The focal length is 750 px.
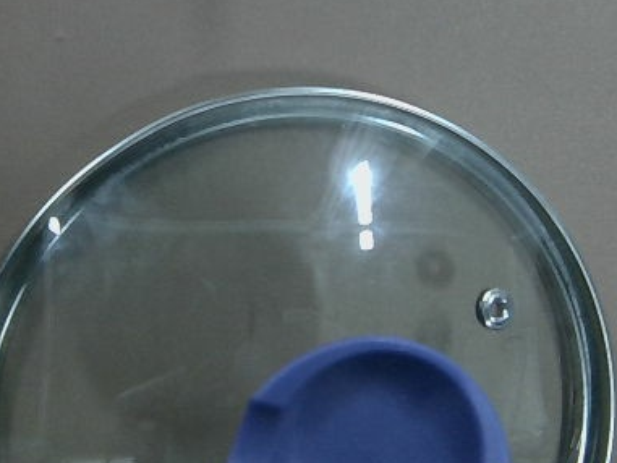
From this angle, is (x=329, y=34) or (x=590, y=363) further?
(x=590, y=363)

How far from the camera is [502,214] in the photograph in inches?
8.48

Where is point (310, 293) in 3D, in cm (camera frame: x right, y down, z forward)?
(0.0, 1.7, 20.4)

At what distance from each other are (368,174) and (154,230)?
59 millimetres

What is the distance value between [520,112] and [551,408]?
85mm

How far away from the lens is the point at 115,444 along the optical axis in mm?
194

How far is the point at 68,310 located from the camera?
0.190 meters

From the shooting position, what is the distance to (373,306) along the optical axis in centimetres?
20.9

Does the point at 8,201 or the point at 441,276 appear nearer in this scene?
the point at 8,201

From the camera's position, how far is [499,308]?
21.7cm

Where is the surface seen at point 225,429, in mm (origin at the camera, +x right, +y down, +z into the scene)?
(-22, 52, 201)

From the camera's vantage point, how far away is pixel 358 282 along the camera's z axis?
207 millimetres

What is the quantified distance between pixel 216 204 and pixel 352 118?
0.044 m

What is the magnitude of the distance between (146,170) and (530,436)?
132 mm

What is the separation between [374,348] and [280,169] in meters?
0.065

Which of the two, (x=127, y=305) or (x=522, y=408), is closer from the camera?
(x=127, y=305)

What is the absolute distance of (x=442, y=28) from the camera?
0.683 ft

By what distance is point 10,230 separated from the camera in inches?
7.30

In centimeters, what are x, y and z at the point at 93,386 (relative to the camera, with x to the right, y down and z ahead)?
(-5.5, 3.9, 19.2)

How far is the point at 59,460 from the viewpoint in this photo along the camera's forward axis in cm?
19.1

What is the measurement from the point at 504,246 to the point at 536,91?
0.046 meters
